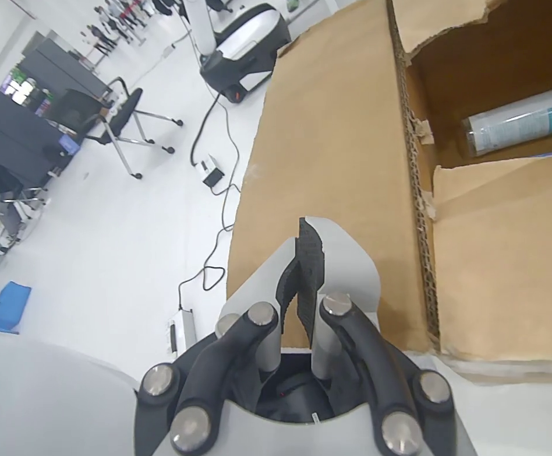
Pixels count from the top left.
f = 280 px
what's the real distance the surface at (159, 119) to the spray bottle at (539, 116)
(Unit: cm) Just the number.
316

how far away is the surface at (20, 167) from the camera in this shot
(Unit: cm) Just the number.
414

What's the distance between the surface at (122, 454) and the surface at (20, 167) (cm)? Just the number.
534

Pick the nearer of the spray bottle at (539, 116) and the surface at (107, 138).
spray bottle at (539, 116)

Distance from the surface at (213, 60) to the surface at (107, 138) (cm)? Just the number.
103

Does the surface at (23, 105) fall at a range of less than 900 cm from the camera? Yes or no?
Yes.

